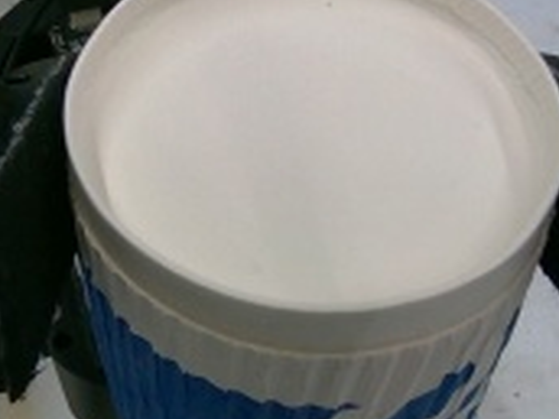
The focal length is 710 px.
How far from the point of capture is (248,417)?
8.2cm

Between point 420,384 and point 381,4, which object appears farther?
point 381,4

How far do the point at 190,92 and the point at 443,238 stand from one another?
36 millimetres

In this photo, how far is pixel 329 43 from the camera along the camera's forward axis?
0.315 feet

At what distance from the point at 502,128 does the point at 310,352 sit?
39 mm

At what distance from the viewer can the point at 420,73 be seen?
0.312ft

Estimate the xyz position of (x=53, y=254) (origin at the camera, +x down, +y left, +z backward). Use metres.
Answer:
(0.006, 0.030, -0.092)

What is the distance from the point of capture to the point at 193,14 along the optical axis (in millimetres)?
96

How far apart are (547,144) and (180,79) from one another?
0.152ft

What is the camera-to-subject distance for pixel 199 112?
3.46 inches

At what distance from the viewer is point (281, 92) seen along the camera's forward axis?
0.297ft

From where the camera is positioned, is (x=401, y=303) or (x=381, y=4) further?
(x=381, y=4)

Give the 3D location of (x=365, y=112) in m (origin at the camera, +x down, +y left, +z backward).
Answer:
(-0.013, -0.011, -0.090)

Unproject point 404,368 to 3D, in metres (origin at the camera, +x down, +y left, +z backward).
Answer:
(0.017, -0.013, -0.077)

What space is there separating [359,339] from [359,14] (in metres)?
0.049

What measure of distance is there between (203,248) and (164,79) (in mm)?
25

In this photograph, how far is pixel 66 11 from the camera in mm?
173

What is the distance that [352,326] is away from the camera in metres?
0.071

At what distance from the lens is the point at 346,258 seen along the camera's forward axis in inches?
3.11
